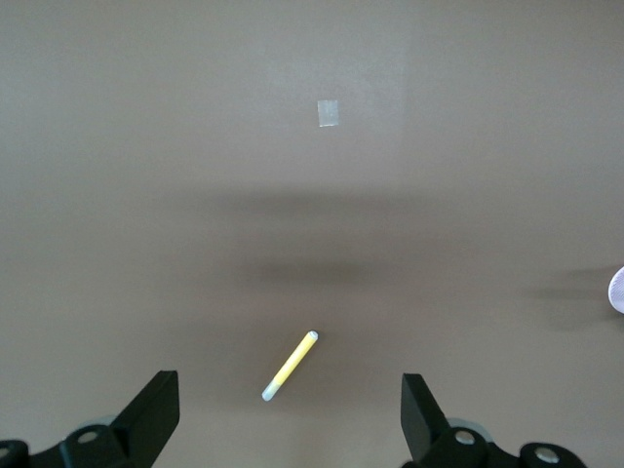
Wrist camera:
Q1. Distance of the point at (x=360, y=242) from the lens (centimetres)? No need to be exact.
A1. 50 centimetres

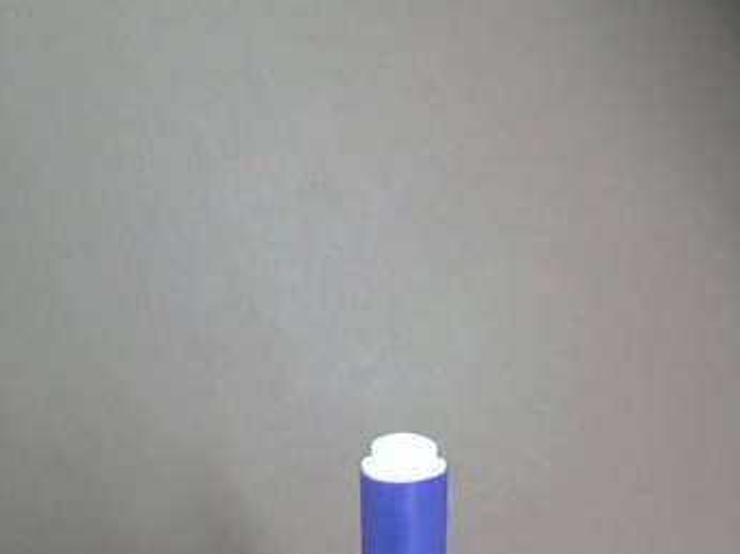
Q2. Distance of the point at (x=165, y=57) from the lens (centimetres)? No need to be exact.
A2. 39 centimetres

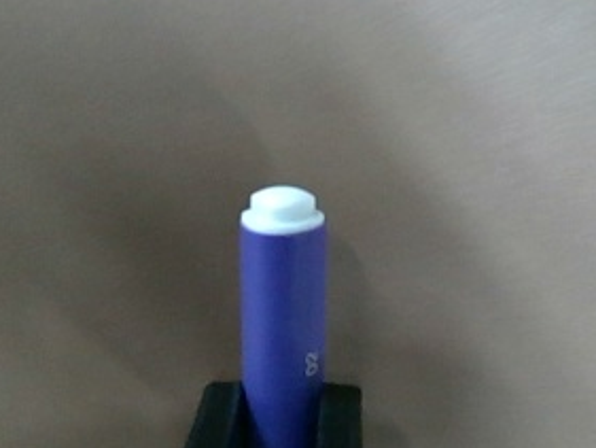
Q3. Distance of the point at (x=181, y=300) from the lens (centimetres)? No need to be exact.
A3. 17 centimetres

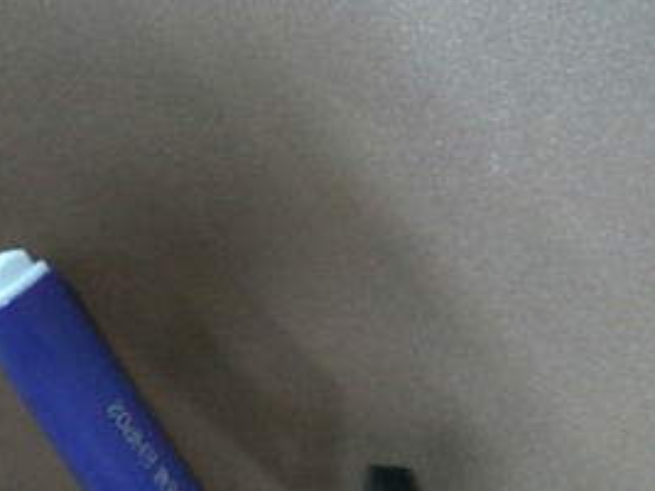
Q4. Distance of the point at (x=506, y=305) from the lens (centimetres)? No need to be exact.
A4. 16 centimetres

